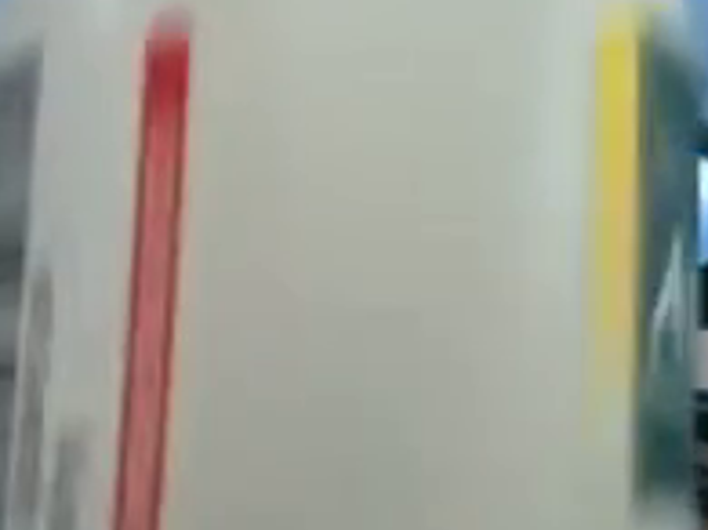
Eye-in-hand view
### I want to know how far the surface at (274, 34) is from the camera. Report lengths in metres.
0.064 m.

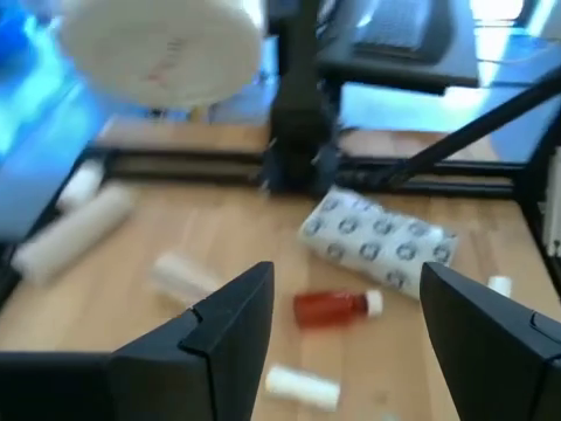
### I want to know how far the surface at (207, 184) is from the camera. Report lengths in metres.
0.637 m.

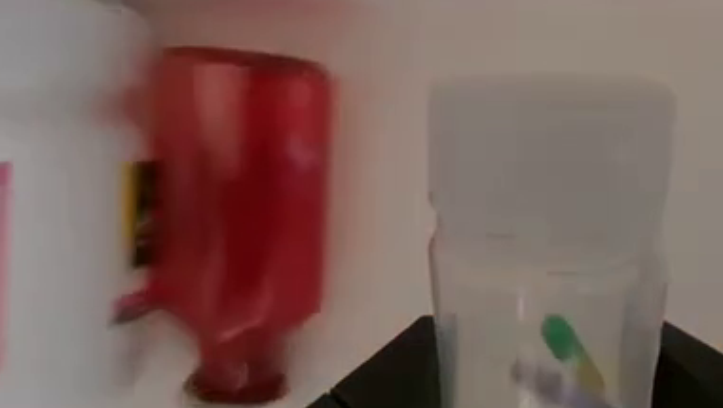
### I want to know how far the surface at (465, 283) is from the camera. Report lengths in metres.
0.083 m.

